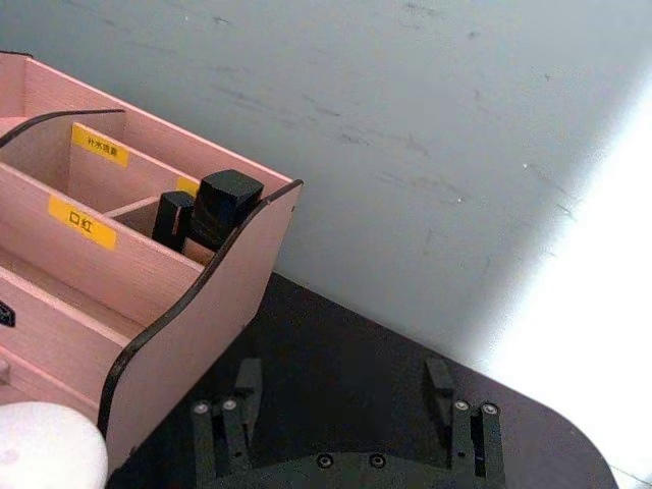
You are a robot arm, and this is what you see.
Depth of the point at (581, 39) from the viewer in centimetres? Looks like 31.1 cm.
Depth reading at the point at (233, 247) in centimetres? 23.2 cm from the camera.
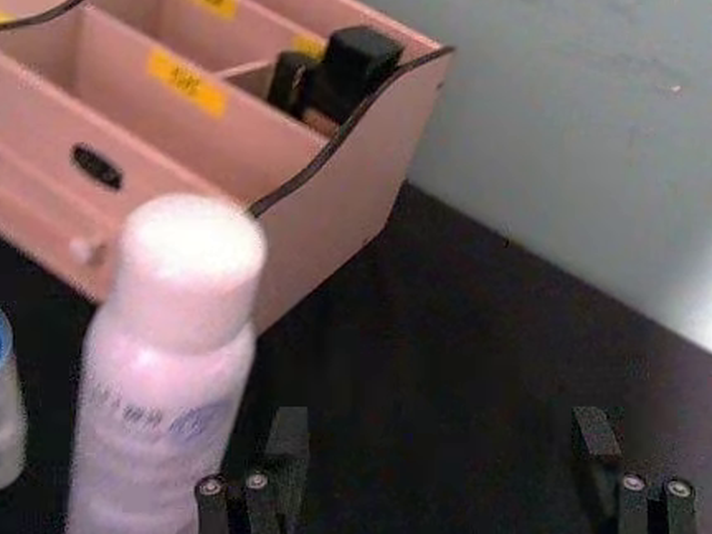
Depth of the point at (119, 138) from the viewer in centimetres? Looks like 28.7 cm.
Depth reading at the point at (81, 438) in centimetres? 19.4 cm from the camera.
